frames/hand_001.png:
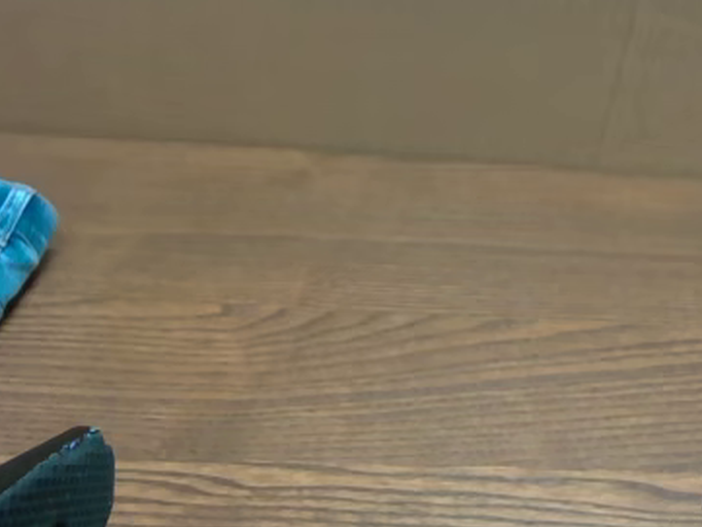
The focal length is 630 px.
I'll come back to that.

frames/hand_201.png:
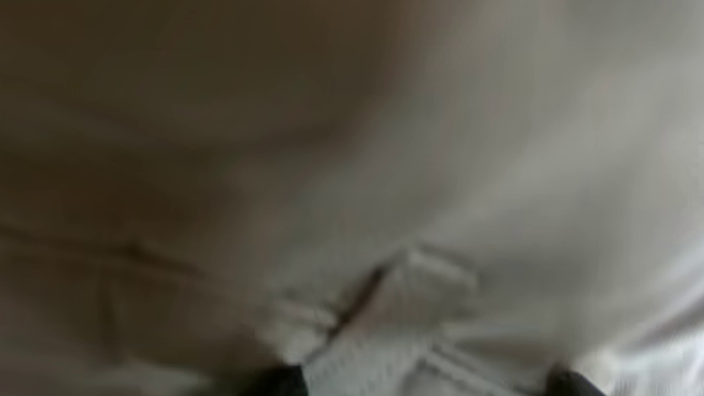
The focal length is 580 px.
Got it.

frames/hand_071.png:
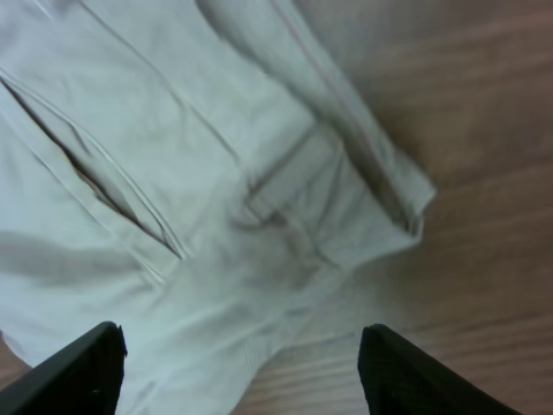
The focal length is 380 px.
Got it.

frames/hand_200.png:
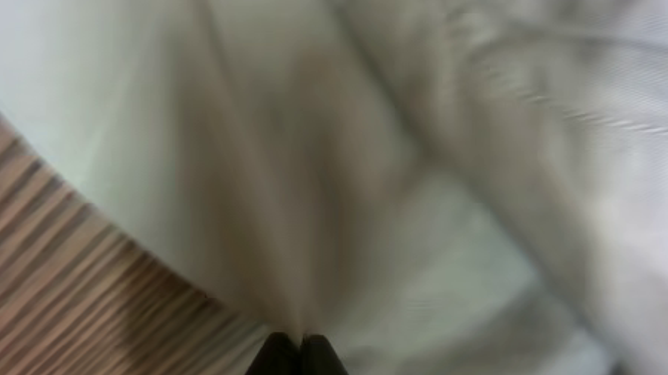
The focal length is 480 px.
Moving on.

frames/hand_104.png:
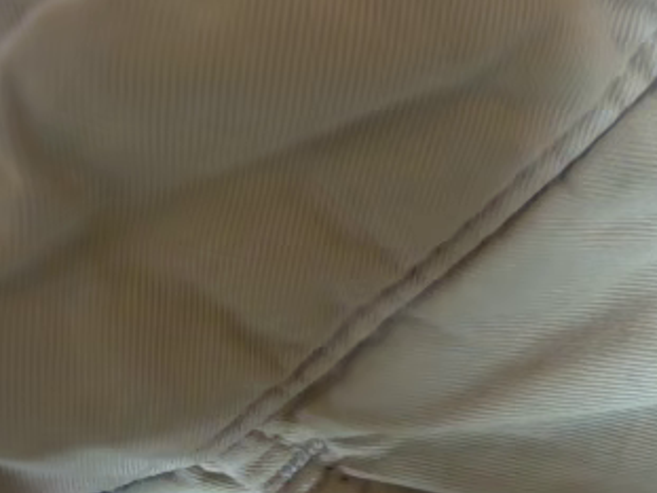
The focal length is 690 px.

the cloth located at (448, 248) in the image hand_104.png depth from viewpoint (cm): 8
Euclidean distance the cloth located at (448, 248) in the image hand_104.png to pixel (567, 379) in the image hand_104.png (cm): 2
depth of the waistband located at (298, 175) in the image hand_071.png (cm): 23
